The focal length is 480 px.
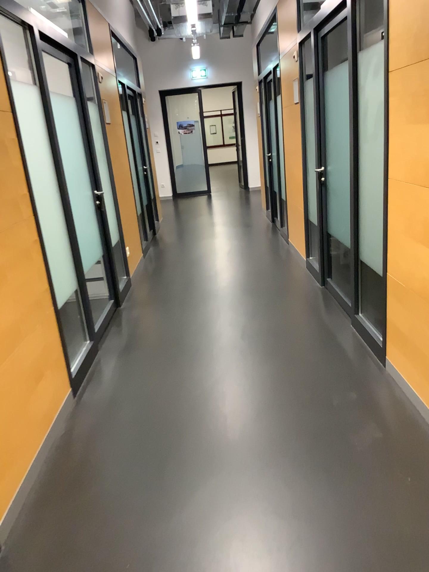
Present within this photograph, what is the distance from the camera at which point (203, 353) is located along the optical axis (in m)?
3.19

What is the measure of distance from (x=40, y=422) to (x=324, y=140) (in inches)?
115

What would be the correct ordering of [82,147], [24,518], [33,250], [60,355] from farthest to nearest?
[82,147]
[60,355]
[33,250]
[24,518]

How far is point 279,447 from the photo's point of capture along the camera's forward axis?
2.15 meters

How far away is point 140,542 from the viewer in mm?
1705

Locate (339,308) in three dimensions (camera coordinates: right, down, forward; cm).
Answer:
(96, 22, 362)

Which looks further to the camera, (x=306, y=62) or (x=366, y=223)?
(x=306, y=62)

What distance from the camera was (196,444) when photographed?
2.22m

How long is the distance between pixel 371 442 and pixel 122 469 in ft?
3.63

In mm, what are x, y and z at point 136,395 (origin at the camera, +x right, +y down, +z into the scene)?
(-441, 661, 2717)

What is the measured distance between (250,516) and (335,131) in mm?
2791

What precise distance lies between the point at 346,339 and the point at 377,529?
1554 mm

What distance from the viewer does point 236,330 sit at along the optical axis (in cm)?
349

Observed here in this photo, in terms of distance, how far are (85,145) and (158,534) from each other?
2.97m

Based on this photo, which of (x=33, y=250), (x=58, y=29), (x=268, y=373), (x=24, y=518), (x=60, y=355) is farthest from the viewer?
(x=58, y=29)

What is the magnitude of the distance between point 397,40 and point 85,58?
2.67 m

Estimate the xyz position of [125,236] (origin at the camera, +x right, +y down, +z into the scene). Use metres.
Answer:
(-0.90, -0.44, 4.83)

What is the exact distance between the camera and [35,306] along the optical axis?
228 cm

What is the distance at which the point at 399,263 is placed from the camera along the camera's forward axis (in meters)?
2.37

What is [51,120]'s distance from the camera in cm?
284

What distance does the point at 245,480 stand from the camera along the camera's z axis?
1963 mm

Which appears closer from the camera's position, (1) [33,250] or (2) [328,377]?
(1) [33,250]

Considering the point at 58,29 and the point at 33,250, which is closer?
the point at 33,250
